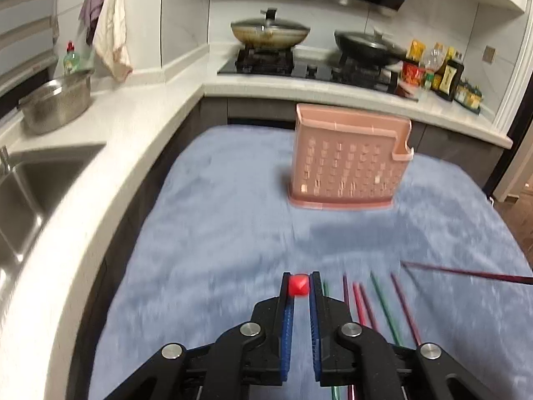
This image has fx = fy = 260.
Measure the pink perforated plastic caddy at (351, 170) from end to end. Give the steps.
True span ≈ 16.1 cm
Opposite edges: (348, 208), (357, 109)
Span in the image = √((357 - 348)² + (208 - 109)²) = 99 px
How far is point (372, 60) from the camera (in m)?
0.874
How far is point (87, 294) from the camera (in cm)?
22.3
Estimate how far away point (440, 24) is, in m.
0.986
